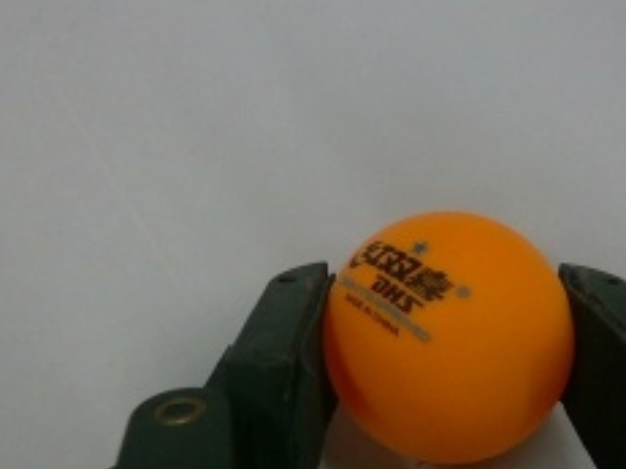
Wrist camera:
The breadth of the orange ball is about 3.1 centimetres.
In camera coordinates, the orange ball has a depth of 6.3 centimetres.
